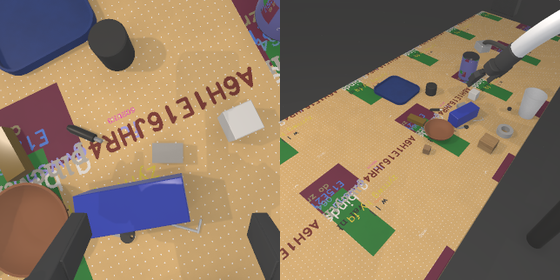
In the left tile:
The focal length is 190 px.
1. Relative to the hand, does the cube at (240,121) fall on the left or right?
Right
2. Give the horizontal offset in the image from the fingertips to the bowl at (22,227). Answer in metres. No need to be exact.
0.18 m left
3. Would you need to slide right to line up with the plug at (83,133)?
No
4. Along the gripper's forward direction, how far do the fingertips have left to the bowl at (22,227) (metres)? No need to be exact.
0.10 m
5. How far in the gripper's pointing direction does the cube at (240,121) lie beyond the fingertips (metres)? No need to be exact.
0.12 m
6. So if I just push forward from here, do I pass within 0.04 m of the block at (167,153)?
Yes
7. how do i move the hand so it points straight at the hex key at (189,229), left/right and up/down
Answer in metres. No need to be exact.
0.02 m right; 0.11 m down
